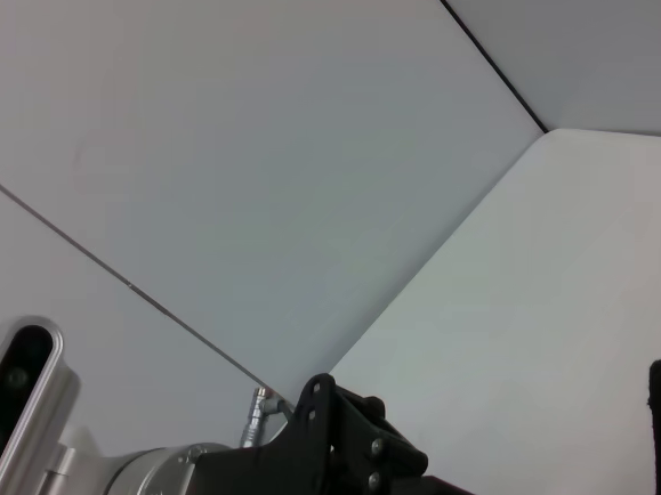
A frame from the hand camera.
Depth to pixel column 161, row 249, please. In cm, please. Roughly 65.7 centimetres.
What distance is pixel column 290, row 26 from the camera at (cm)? Maybe 64.6 centimetres.
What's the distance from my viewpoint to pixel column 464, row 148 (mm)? Roughly 743 millimetres.
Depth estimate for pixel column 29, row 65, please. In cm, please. Somewhere near 58.2 centimetres.
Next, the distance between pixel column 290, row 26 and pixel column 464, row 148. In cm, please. About 22.7 centimetres apart.
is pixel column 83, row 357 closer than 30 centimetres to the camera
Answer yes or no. no
